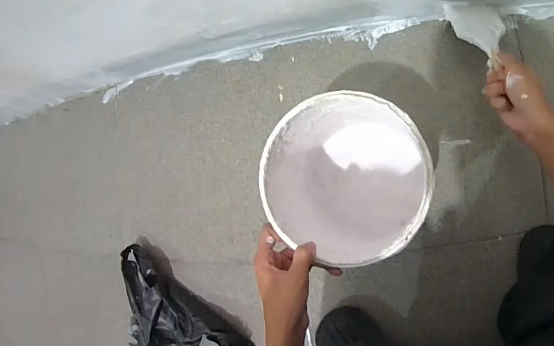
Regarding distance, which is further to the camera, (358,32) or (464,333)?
(358,32)

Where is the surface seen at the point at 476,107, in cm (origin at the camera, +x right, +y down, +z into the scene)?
(29.5, -9.6, 49.1)

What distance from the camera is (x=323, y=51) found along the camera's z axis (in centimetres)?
58.6

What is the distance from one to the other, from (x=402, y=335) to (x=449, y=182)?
0.839 feet

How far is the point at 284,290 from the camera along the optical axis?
0.371 m

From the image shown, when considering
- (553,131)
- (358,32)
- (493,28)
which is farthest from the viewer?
(358,32)

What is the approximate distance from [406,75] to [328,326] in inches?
16.10

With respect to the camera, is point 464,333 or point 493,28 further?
point 464,333

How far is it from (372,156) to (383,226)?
107mm

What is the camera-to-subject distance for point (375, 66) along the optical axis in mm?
553

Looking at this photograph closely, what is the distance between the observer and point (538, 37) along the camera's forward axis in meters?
0.448

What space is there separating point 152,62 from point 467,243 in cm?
64.6

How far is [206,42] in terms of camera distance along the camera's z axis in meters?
0.611

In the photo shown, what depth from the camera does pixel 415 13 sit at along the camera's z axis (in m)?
0.516

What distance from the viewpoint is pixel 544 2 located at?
441 millimetres

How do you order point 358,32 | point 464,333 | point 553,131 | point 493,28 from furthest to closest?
point 358,32 → point 464,333 → point 493,28 → point 553,131

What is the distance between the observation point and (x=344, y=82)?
57.3 centimetres

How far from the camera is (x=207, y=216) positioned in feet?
2.176

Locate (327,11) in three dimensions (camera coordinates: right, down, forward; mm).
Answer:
(69, -243, 522)

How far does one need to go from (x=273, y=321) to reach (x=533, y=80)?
0.391m

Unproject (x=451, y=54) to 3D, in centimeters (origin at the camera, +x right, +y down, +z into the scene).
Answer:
(26.4, -18.2, 50.3)

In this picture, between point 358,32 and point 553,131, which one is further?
point 358,32

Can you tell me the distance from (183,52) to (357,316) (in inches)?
21.04
